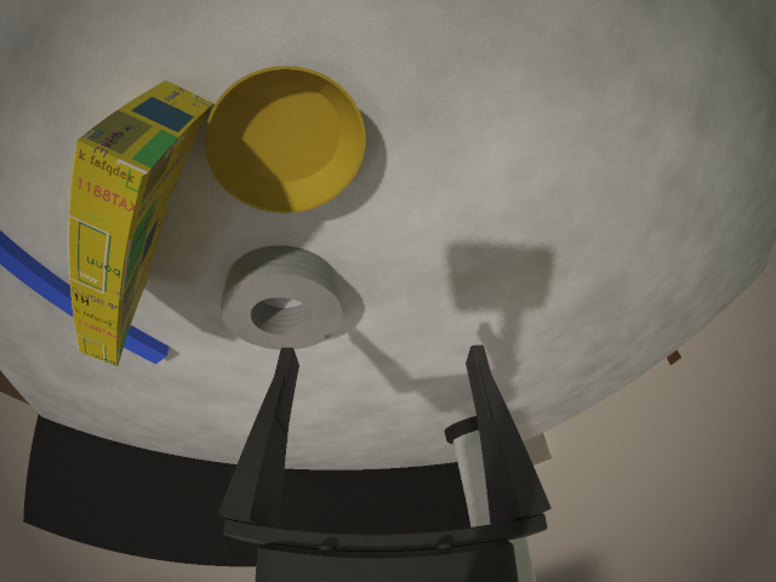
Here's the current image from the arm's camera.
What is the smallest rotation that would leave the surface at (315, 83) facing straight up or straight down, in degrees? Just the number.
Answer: 55
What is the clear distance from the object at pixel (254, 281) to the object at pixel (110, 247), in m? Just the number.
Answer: 0.041
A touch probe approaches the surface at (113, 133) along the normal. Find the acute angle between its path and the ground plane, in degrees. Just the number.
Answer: 0
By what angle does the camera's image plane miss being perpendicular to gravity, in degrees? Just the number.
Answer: 50
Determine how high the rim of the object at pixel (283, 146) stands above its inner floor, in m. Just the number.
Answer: 0.011
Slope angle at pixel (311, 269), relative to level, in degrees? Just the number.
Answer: 90
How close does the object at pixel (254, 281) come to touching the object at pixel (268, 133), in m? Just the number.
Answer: 0.029
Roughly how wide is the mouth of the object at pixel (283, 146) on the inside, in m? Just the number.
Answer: 0.054
